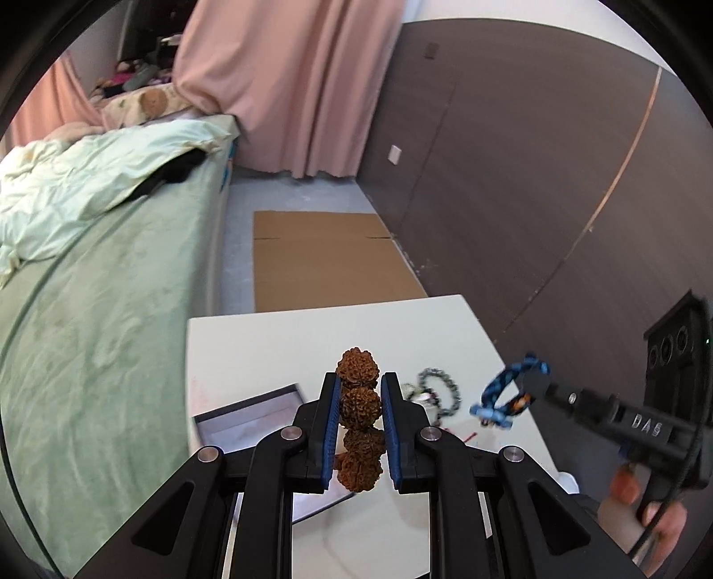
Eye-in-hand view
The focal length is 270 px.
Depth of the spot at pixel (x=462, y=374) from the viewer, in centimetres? 36.0 centimetres
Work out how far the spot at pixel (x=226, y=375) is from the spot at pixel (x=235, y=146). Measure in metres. 1.417 metres
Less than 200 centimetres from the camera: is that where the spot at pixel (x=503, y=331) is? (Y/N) Y
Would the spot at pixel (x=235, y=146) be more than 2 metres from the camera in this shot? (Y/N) N
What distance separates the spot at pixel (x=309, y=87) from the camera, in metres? 1.058 metres
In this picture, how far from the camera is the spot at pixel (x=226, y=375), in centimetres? 28.2 centimetres
